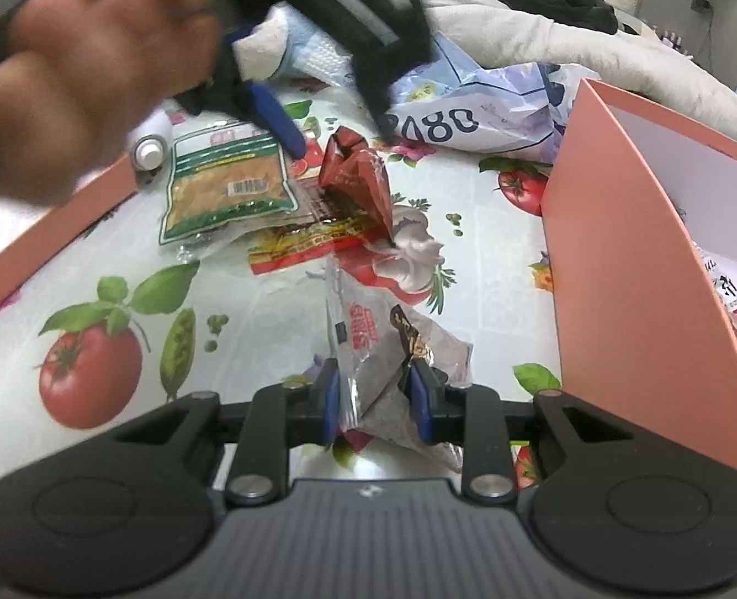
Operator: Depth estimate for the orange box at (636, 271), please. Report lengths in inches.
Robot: Its depth is about 5.9 inches.
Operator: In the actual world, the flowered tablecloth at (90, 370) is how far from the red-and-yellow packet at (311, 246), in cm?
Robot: Around 15.9 centimetres.
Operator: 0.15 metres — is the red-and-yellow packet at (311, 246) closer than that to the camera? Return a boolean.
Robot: False
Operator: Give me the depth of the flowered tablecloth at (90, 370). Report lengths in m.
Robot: Roughly 0.185 metres.
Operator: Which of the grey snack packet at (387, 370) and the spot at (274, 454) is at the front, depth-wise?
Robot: The nearer one is the spot at (274, 454).
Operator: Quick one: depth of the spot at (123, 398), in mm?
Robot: That's 180 millimetres.
